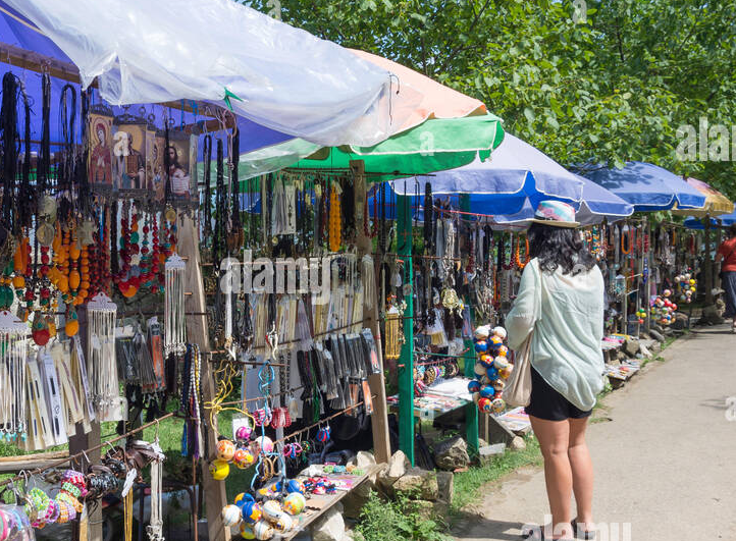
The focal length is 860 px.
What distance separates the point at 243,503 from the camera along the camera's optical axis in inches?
175

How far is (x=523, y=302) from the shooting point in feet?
18.5

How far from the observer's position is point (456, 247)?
816 centimetres

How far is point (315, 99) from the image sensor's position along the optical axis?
12.1ft

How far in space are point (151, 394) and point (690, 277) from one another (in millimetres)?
18120

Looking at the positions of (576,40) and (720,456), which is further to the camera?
(576,40)

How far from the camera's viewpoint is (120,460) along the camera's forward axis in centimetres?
401

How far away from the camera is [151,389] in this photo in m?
4.27

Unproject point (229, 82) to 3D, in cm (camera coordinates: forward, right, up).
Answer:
(315, -51, 69)

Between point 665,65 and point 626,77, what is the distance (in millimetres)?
1792

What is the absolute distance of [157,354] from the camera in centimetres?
416

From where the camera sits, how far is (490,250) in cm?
941

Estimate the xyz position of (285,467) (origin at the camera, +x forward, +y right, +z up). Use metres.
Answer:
(5.75, -0.56, -1.34)

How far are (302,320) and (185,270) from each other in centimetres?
140

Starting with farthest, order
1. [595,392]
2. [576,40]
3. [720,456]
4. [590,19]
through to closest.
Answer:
[590,19], [576,40], [720,456], [595,392]

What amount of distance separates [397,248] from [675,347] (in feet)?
35.7

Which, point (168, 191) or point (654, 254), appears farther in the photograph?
point (654, 254)

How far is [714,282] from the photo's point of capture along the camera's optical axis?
2253 centimetres

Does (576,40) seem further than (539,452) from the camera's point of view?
Yes

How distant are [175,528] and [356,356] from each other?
176 cm

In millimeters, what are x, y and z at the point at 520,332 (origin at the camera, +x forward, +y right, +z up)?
(5640, 967, -407)

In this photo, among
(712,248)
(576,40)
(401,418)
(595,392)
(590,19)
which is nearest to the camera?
(595,392)

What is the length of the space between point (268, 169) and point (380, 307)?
1.83 m
